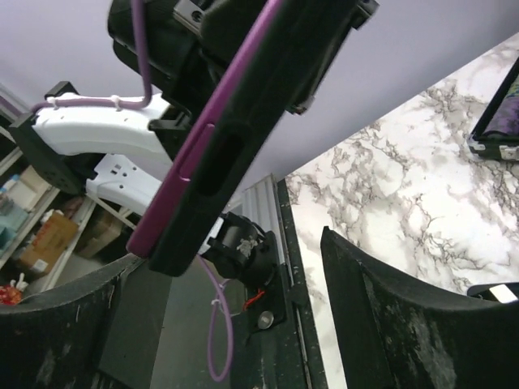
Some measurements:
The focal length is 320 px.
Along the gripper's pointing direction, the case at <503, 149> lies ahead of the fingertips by 22.8 centimeters.
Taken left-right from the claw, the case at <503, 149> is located 32.5 centimeters to the right.
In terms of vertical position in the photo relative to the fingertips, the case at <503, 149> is further up.
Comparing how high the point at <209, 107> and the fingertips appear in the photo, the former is higher.
